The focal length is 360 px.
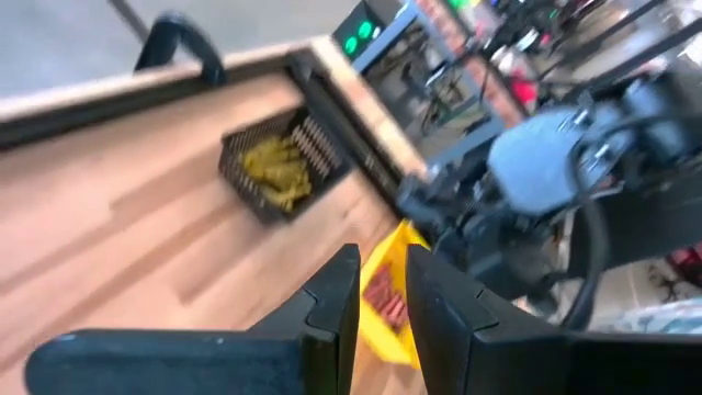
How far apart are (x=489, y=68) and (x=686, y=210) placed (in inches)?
87.85

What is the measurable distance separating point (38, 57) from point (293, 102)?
45.77 inches

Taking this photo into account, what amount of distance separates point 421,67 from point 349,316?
2813mm

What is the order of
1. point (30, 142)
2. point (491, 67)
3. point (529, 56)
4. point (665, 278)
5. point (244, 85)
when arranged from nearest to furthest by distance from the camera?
1. point (30, 142)
2. point (244, 85)
3. point (491, 67)
4. point (529, 56)
5. point (665, 278)

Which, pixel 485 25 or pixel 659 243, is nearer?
pixel 485 25

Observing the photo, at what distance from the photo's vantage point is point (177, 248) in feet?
1.09

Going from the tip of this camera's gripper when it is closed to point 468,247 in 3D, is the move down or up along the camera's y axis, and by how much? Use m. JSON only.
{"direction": "down", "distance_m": 0.023}

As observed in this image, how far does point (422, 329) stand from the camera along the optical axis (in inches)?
3.30

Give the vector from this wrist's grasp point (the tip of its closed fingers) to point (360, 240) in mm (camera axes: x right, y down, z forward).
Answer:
(0, 38, 390)

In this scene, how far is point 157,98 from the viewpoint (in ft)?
1.23

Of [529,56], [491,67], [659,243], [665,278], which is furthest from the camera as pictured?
[665,278]

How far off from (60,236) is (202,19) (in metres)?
1.79

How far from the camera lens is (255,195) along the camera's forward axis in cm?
37.8

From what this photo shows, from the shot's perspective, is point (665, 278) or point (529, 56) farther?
point (665, 278)

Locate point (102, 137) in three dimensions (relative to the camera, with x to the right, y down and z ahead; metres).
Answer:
(-0.235, -0.059, 0.330)

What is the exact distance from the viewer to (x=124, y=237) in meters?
0.31

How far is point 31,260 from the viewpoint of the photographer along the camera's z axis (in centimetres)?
25.9

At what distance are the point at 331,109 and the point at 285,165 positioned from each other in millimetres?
159

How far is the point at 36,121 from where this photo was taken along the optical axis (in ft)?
0.95

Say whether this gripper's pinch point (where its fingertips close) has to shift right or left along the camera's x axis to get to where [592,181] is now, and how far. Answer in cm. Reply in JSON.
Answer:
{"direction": "right", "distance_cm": 15.1}

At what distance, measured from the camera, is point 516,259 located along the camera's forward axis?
0.28 metres

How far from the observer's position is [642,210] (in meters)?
2.88

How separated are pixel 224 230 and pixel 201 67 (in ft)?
0.66

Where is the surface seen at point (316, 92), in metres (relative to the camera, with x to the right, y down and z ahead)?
(-0.058, -0.169, 0.556)

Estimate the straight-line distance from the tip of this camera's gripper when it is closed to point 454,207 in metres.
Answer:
0.24

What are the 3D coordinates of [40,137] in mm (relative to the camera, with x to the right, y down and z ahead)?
(-261, -52, 293)

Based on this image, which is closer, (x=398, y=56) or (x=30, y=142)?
(x=30, y=142)
